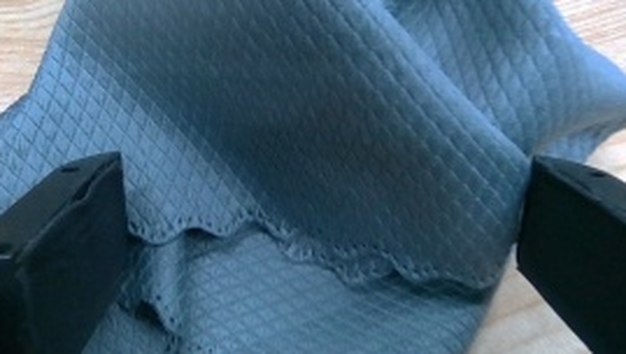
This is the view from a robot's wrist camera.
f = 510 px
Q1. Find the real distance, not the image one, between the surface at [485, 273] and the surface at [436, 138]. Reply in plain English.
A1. The vector from the surface at [485, 273] to the surface at [436, 138] has a length of 2.7 cm.

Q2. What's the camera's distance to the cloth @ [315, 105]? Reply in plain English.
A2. The cloth @ [315, 105] has a depth from the camera of 8.8 cm.

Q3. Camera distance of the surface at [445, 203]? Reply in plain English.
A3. The scene depth at the surface at [445, 203] is 8.3 cm.

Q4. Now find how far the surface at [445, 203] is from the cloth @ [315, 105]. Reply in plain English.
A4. A string stretched from the cloth @ [315, 105] to the surface at [445, 203] would measure 2.7 cm.

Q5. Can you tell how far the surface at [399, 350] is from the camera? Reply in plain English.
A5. Measured from the camera, the surface at [399, 350] is 9.9 cm away.

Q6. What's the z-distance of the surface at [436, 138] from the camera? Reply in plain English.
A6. The depth of the surface at [436, 138] is 7.6 cm.

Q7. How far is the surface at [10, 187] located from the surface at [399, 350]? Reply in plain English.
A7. The Euclidean distance from the surface at [10, 187] to the surface at [399, 350] measures 7.8 cm.

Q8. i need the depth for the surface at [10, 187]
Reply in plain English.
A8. Seen from the camera, the surface at [10, 187] lies at a depth of 8.7 cm.

